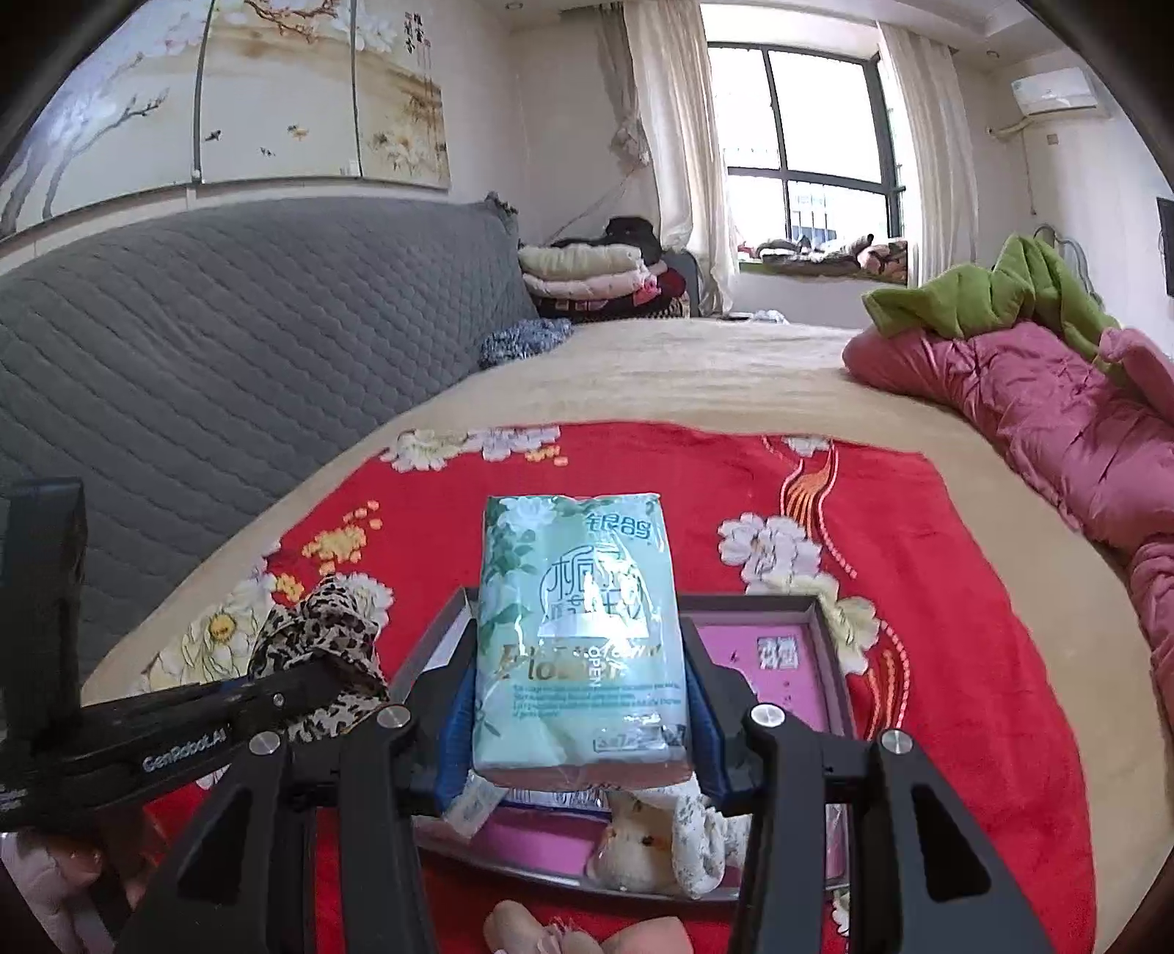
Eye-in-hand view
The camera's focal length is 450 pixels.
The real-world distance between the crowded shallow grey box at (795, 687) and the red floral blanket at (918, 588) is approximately 172 mm.
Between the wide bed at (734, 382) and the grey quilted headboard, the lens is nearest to the grey quilted headboard.
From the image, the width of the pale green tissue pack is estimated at 46 mm.
